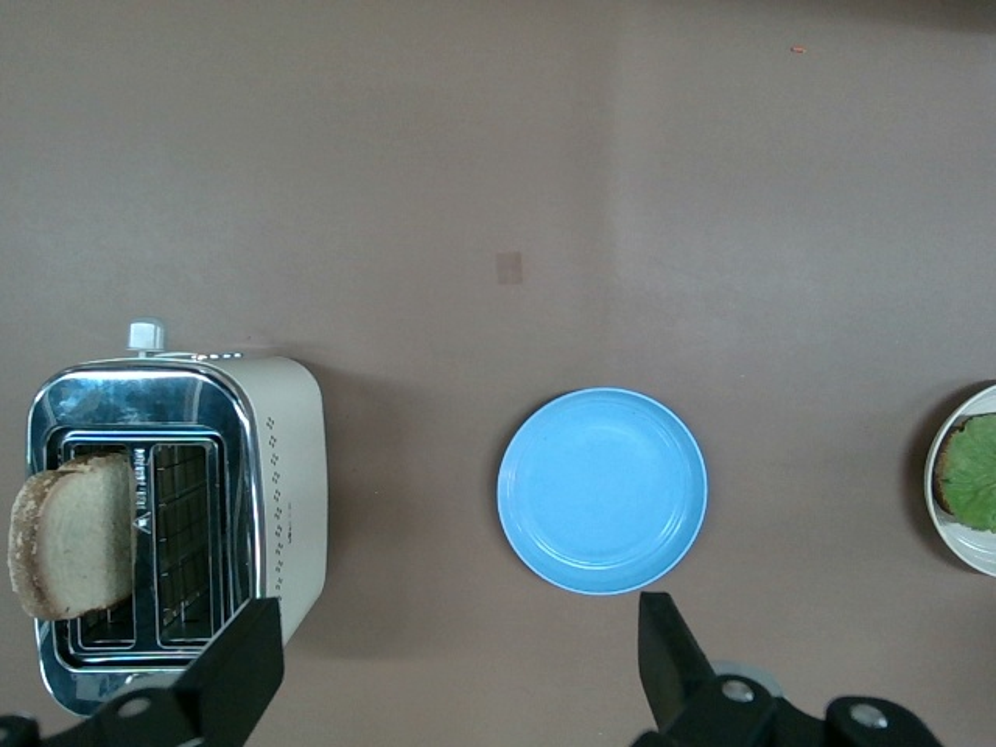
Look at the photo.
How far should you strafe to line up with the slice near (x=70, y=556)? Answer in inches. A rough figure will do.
Left: 10 inches
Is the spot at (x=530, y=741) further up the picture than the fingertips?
No
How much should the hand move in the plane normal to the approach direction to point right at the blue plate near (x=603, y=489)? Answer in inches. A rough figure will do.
Right: 4 inches, down: 3 inches
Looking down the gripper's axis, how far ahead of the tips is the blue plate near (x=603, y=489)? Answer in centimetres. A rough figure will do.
41 centimetres
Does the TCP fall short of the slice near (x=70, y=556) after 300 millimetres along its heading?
No
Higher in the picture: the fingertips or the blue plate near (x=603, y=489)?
The blue plate near (x=603, y=489)
